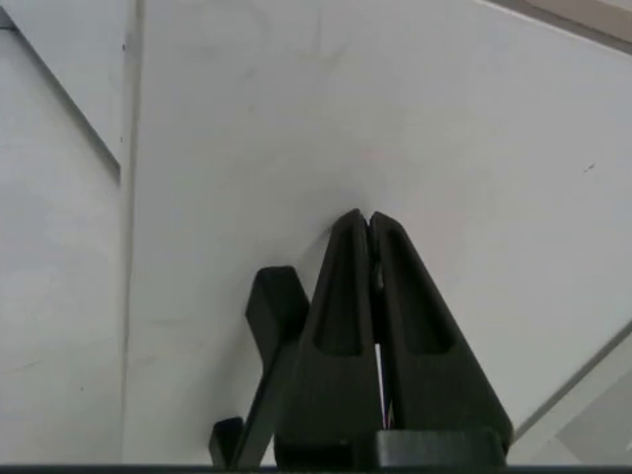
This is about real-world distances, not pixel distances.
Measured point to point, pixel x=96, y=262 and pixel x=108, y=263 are 4 cm apart.
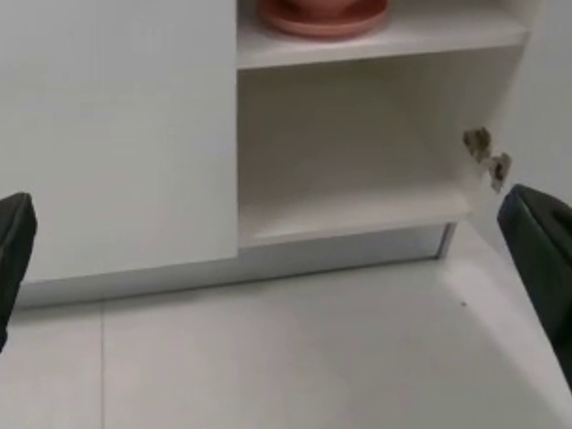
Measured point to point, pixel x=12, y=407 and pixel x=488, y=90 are 77 cm apart.
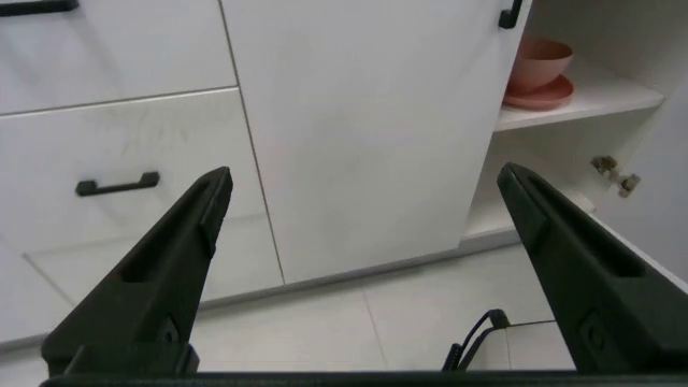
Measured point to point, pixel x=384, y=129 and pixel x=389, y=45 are 12 cm apart.
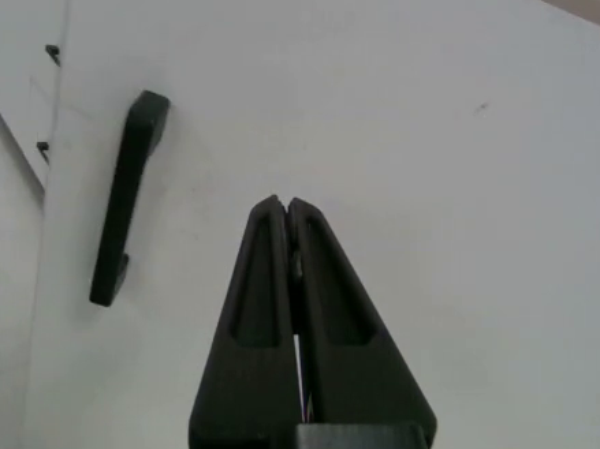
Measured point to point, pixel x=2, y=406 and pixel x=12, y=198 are 55 cm apart.
